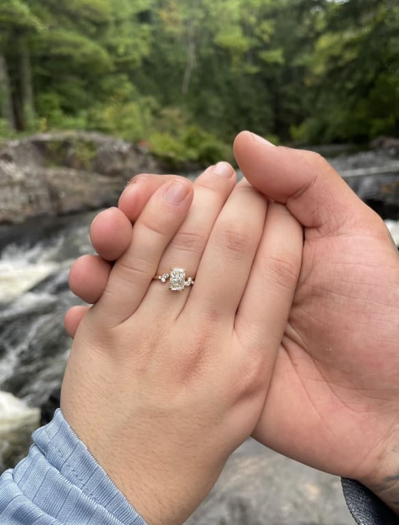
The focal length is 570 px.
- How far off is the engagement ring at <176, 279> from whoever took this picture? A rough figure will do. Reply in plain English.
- It's roughly 26 cm from the lens.
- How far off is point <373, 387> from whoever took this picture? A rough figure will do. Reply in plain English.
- It's roughly 26 cm from the lens.
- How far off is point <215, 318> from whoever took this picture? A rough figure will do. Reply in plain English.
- It's roughly 25 cm from the lens.
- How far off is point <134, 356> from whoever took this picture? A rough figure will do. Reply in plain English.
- It's roughly 24 cm from the lens.
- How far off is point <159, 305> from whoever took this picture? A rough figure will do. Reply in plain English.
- It's roughly 25 cm from the lens.
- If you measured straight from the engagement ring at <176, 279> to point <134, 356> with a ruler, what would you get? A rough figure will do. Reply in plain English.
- 4 cm
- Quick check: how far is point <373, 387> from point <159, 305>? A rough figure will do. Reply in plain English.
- Roughly 10 cm.
